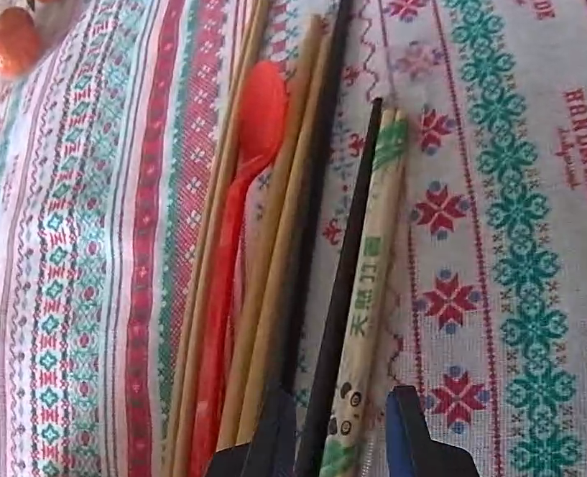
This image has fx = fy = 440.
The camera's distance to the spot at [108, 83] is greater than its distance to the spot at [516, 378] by 15 cm.
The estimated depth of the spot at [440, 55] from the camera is 17 cm.
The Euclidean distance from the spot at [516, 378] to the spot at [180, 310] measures 13 cm.
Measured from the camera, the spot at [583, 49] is 15 cm away.
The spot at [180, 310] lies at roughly 20 cm from the camera.
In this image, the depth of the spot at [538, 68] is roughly 15 cm.
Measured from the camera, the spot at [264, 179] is 20 cm away.
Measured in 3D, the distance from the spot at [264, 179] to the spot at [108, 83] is 14 cm.
